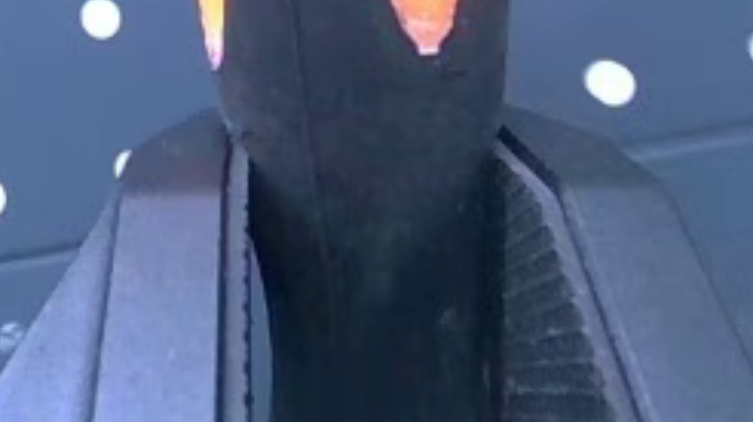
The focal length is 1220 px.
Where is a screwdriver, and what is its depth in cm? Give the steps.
Position in the image: (350, 32)
Endpoints: (222, 105), (500, 87)
Span in the image = sqrt((500 - 222)^2 + (105 - 87)^2) = 279 px
Physical span ≈ 2.0 cm
Depth = focal length * physical span / span in the image = 1220 * 2.0 / 279 = 8.7 cm
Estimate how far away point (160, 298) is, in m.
0.07
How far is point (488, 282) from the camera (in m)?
0.09
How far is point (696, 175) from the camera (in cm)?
17.1
